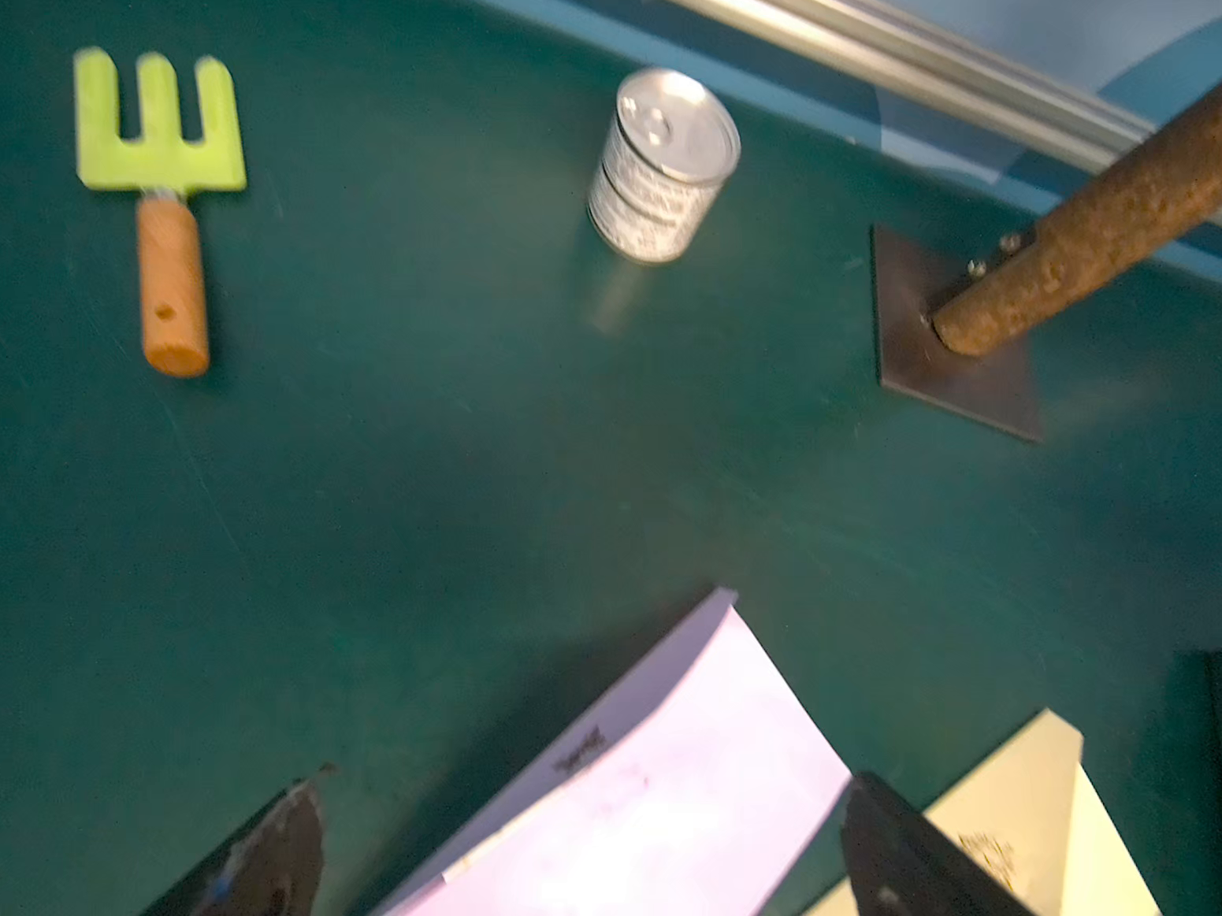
> What's the tin can's width, in inches? Reply in plain English.
Somewhere near 2.7 inches.
> Looking at this photo, what's the depth of the tin can, in inches? Reply in plain English.
I'd say 10.8 inches.
